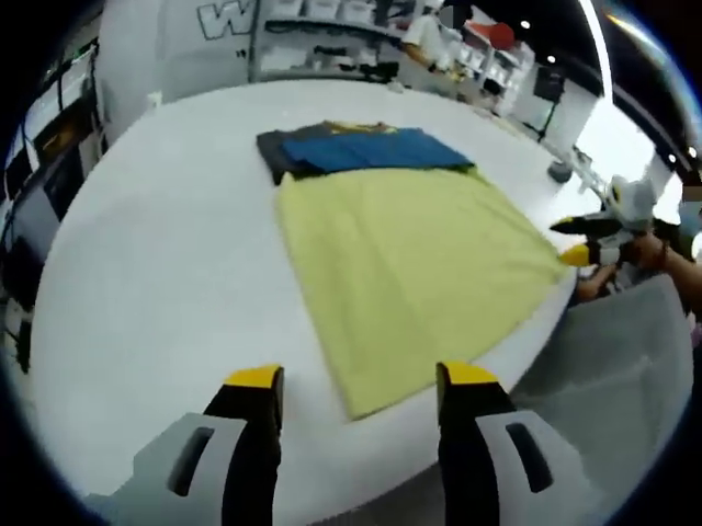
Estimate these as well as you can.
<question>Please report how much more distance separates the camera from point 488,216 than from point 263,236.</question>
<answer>8.5 cm</answer>
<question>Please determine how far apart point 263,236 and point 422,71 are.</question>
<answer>158.0 cm</answer>
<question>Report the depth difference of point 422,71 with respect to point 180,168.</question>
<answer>82.8 cm</answer>
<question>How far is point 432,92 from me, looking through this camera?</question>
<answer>119.8 cm</answer>
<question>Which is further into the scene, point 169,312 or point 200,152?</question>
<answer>Point 200,152</answer>
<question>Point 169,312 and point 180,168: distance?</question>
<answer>24.2 cm</answer>
